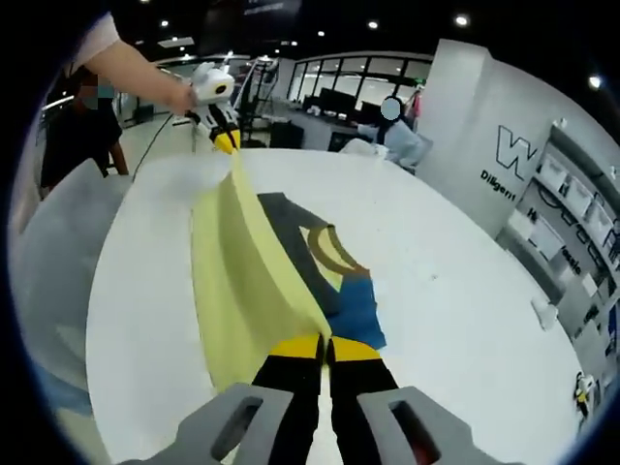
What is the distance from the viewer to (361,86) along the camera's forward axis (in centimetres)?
350.4

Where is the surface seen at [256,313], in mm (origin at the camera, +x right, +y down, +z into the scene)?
(-65, 70, 190)

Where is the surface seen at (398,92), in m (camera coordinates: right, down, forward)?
(1.430, -2.779, 2.836)

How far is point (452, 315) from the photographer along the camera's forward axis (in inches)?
11.63

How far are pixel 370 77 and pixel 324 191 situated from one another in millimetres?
4475

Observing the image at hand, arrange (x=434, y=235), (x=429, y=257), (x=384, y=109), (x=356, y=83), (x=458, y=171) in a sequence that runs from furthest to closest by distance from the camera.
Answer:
(x=356, y=83) → (x=458, y=171) → (x=384, y=109) → (x=434, y=235) → (x=429, y=257)

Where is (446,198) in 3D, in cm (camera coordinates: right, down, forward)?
(155.2, -55.8, 217.0)

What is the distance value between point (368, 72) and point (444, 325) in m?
4.92

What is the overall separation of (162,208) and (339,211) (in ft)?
1.29

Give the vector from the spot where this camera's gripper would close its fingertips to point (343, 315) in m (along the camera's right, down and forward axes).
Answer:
(0.017, 0.038, 0.124)

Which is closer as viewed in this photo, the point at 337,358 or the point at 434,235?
the point at 337,358

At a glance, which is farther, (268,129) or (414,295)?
(268,129)

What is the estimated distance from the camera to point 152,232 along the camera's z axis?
0.905 feet

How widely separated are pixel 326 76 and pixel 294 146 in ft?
12.49

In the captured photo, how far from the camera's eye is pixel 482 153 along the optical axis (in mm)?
1653

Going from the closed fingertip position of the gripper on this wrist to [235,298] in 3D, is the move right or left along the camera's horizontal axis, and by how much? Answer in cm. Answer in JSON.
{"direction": "left", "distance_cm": 11.0}

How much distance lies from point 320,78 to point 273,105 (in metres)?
1.59

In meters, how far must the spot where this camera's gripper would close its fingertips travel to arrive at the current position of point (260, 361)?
0.10

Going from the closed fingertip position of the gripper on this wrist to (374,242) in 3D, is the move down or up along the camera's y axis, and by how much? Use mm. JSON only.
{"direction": "up", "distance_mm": 56}

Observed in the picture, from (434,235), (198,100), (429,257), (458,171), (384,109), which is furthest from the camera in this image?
(458,171)

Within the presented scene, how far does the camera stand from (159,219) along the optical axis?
0.996ft

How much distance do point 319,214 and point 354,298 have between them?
212 millimetres

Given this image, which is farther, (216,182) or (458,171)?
(458,171)

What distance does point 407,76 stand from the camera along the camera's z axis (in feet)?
8.35

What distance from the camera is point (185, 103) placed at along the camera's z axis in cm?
26.1

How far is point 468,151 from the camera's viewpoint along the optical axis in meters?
1.79

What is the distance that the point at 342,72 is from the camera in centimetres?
382.6
